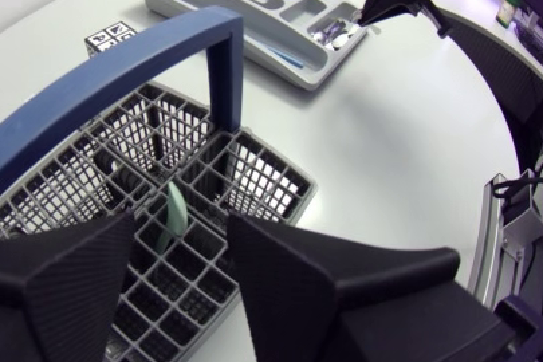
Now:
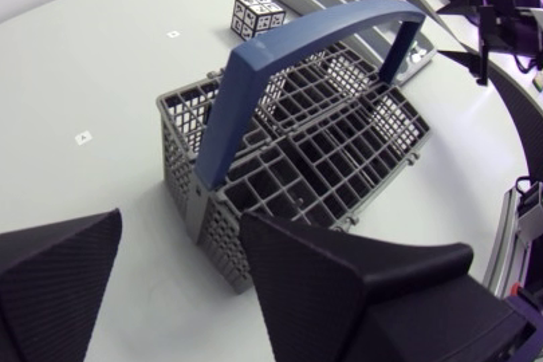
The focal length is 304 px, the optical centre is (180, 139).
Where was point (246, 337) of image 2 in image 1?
out of view
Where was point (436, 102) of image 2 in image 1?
[375, 92]
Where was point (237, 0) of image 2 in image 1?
[87, 40]
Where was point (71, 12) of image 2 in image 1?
out of view
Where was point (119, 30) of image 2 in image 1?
out of view
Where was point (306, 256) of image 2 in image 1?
on the gripper
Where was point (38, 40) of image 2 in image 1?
out of view
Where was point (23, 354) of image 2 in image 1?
on the gripper
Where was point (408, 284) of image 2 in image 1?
on the gripper
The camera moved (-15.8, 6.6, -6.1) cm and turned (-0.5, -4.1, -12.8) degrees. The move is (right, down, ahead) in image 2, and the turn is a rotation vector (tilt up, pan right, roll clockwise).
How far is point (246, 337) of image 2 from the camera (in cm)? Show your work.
In image 1: out of view, so can't triangulate
Estimated depth ≈ 22.3 cm
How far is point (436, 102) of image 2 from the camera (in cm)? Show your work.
In image 1: (375, 92)
Lens distortion: too large to triangulate
Estimated depth ≈ 42.1 cm
